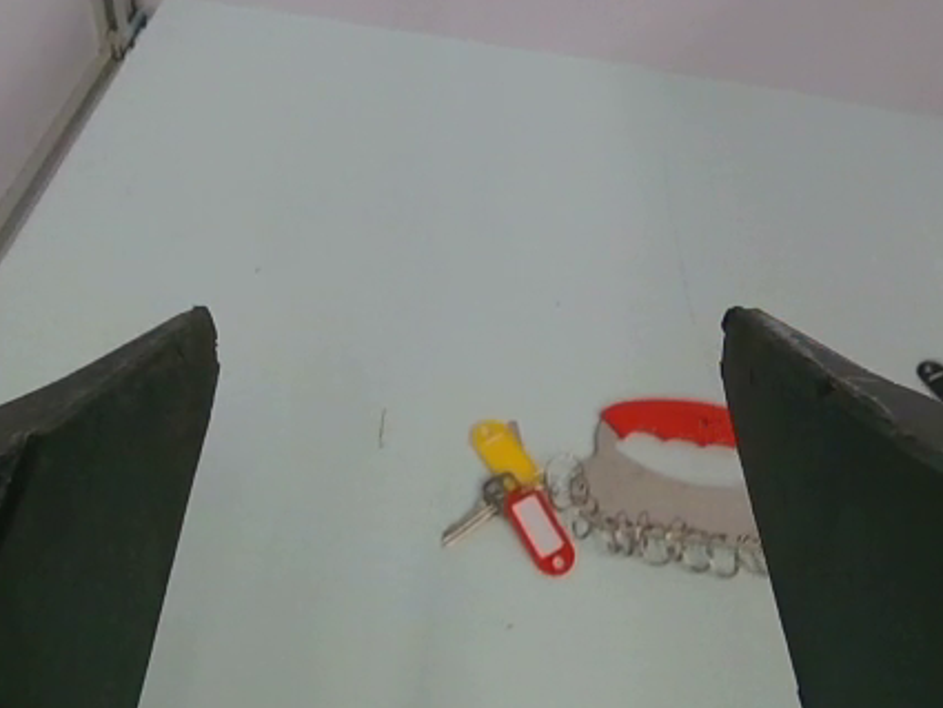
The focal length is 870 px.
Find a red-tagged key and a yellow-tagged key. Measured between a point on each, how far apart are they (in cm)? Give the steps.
Red-tagged key: pixel (529, 513), depth ≈ 44.9 cm
Yellow-tagged key: pixel (495, 440), depth ≈ 47.5 cm
Offset in the image plane ≈ 3.6 cm
Depth offset = 47.5 - 44.9 = 2.6 cm
Straight-line distance = √(offset in the image plane² + depth offset²) = √(3.6² + 2.6²) = 4.4 cm
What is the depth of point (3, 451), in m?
0.09
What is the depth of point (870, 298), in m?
0.59
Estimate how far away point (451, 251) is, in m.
0.57
